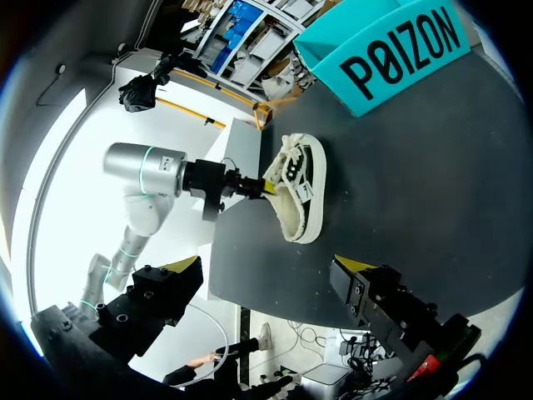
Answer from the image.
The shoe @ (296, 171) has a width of 10 cm.
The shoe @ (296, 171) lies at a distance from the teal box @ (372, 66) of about 26 cm.
